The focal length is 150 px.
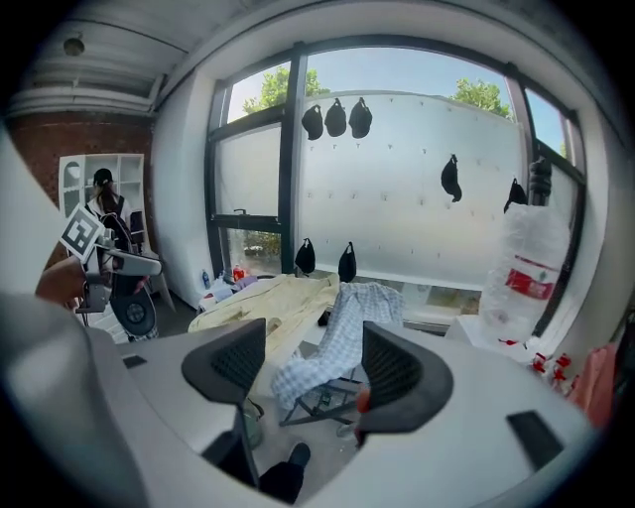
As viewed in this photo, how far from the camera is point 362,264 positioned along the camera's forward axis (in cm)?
99.7

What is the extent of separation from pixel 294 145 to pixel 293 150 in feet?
0.130

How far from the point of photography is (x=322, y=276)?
1136 mm

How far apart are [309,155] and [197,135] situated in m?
1.113

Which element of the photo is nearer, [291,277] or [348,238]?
[291,277]

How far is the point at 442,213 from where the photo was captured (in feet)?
2.396

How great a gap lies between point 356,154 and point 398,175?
11.10 inches

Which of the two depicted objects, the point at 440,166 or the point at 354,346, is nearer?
the point at 354,346

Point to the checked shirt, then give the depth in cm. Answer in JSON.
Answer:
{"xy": [341, 342], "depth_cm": 37.5}

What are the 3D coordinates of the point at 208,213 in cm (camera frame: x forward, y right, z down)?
(126.4, -104.2, -36.6)

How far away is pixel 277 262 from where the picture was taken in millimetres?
1245

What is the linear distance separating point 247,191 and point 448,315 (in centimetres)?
190.6

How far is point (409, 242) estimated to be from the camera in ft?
2.792

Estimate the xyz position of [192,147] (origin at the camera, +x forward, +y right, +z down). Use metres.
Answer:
(0.952, -1.097, -0.932)

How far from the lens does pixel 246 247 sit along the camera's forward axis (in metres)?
1.350

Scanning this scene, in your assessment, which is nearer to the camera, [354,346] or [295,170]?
[354,346]

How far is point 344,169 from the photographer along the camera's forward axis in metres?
0.862

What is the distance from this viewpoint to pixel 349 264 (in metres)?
0.977
